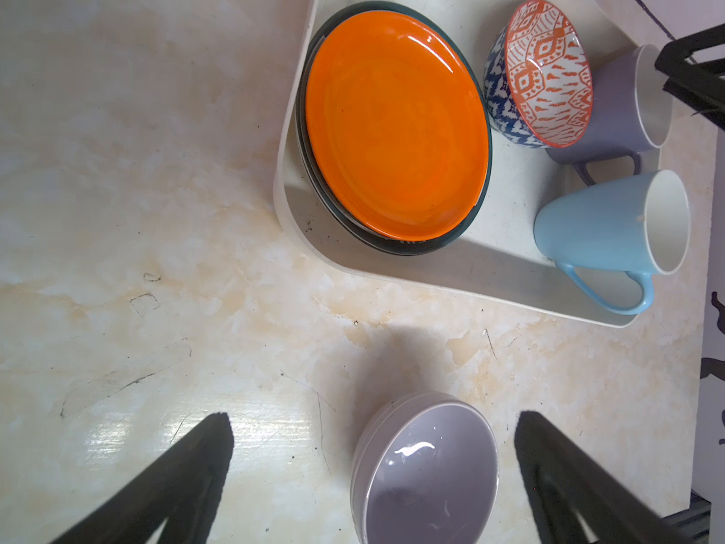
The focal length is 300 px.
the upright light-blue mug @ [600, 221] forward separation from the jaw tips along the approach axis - 19.3 cm
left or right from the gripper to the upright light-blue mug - right
